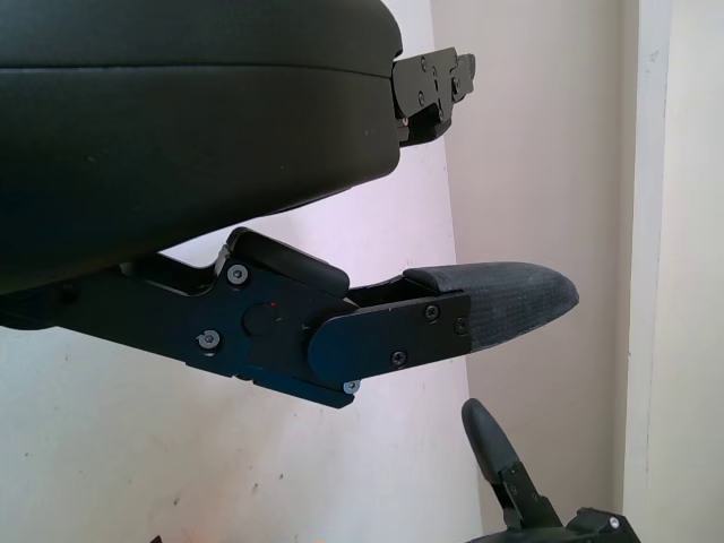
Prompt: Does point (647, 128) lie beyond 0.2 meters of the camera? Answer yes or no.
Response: yes

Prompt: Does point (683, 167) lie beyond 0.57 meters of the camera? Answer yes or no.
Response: no

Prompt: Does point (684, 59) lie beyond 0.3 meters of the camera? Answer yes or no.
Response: yes

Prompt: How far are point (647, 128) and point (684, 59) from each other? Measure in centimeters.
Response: roughly 7.7 centimeters

